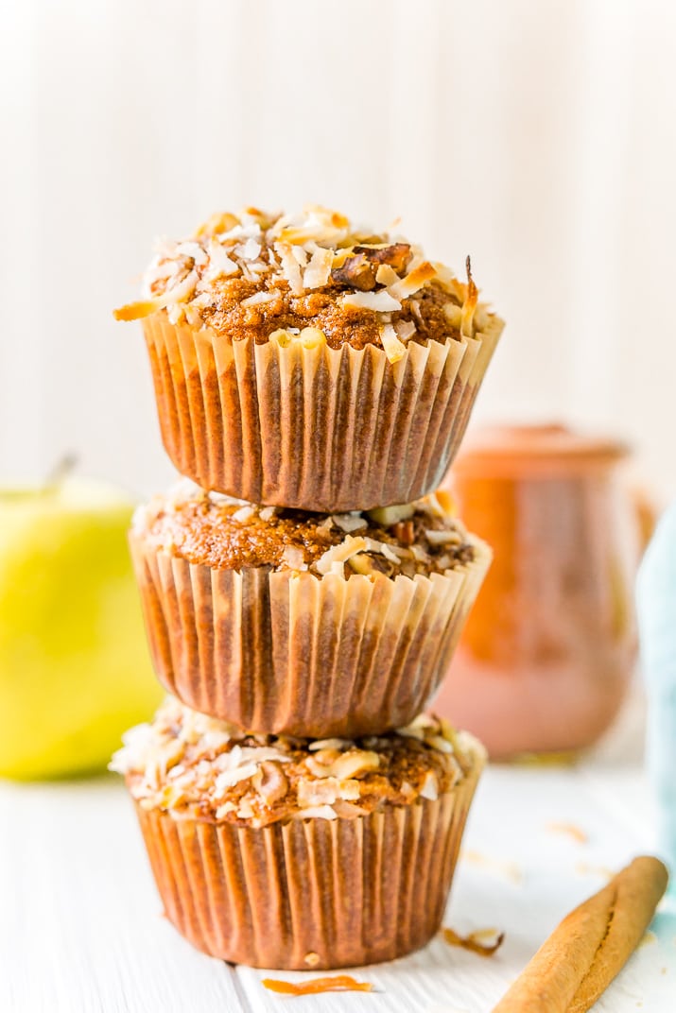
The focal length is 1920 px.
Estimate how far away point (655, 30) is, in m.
0.64
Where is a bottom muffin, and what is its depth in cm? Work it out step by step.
Pixel: (299, 834)
Opposite edges: (141, 819), (457, 849)
Apparent size = √((457 - 141)² + (849 - 819)²) = 317 px
Real size ≈ 6.2 cm
Distance = focal length × real size / apparent size = 1920 × 6.2 / 317 = 37.6 cm
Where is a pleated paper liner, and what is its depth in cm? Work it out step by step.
Pixel: (303, 643)
Opposite edges: (148, 633), (452, 648)
Apparent size = √((452 - 148)² + (648 - 633)²) = 304 px
Real size ≈ 5.9 cm
Distance = focal length × real size / apparent size = 1920 × 5.9 / 304 = 37.3 cm
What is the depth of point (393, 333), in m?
0.36
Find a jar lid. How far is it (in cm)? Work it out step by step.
Pixel: (536, 451)
Opposite edges: (459, 454), (628, 449)
Apparent size = √((628 - 459)² + (454 - 449)²) = 169 px
Real size ≈ 4.4 cm
Distance = focal length × real size / apparent size = 1920 × 4.4 / 169 = 50.0 cm
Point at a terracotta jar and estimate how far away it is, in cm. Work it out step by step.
Pixel: (546, 590)
Opposite edges: (537, 750), (552, 425)
Apparent size = √((552 - 537)² + (750 - 425)²) = 325 px
Real size ≈ 8.5 cm
Distance = focal length × real size / apparent size = 1920 × 8.5 / 325 = 50.2 cm
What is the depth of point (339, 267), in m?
0.36
